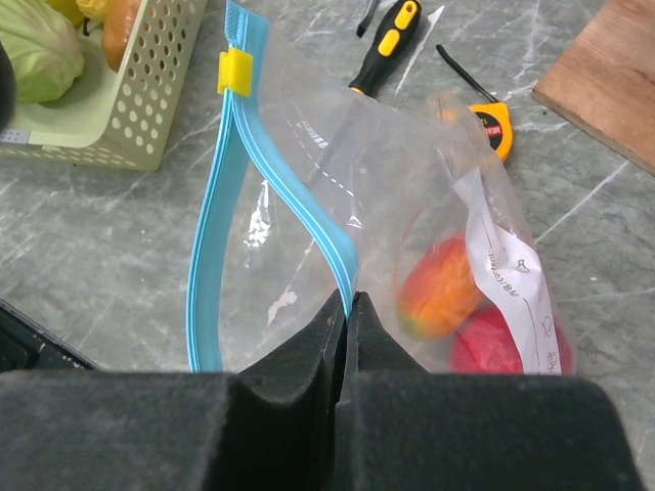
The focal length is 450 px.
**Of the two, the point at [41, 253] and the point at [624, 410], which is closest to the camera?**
point at [624, 410]

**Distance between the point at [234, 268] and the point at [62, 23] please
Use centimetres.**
28.0

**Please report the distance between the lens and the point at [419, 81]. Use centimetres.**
38.8

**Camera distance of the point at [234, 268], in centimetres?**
38.9

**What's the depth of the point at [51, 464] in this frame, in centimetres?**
3.1

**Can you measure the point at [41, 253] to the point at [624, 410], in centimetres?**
51.2

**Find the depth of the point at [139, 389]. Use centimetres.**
3.4

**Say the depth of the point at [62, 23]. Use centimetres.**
42.6

